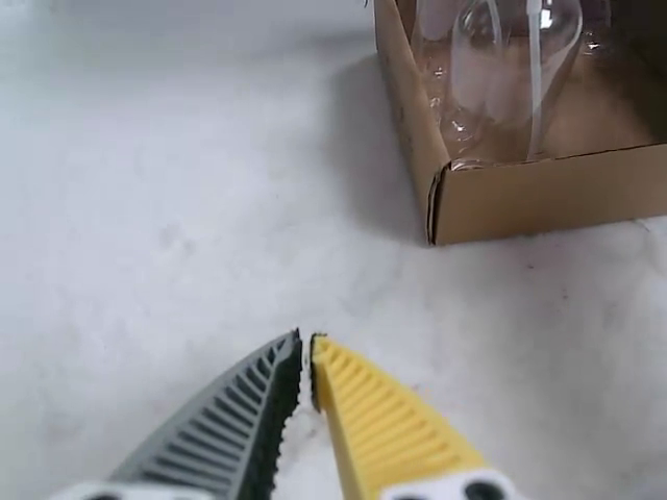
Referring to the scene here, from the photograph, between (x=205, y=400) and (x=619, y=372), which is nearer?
(x=205, y=400)

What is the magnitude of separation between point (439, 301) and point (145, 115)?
19.9 cm

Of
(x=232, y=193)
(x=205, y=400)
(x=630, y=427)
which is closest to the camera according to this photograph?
(x=205, y=400)

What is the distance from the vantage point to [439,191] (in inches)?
7.11

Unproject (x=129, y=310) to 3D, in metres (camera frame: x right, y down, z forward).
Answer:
(-0.089, 0.026, 0.205)

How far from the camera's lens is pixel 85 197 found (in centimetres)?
24.2

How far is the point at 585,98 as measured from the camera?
0.824ft

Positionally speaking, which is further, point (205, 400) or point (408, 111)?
point (408, 111)

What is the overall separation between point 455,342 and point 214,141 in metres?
0.166

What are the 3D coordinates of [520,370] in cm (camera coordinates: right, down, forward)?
(7.1, 4.6, 18.0)

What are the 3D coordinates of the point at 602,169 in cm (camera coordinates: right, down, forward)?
(10.2, -3.1, 18.0)

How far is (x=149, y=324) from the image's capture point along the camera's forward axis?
20.1 cm

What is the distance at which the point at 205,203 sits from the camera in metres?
0.235

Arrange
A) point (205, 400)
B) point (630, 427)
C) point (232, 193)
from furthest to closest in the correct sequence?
point (232, 193) > point (630, 427) > point (205, 400)

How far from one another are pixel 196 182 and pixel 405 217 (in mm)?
109

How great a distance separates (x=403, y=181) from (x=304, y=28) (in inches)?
5.73

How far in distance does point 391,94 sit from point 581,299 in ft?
0.459

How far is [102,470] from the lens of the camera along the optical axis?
0.559 ft

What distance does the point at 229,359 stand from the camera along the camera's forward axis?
0.622 feet

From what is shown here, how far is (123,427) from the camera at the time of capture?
0.584 ft

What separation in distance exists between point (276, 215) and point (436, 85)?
11.5cm

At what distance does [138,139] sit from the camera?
0.263 meters

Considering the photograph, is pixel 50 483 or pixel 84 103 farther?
pixel 84 103
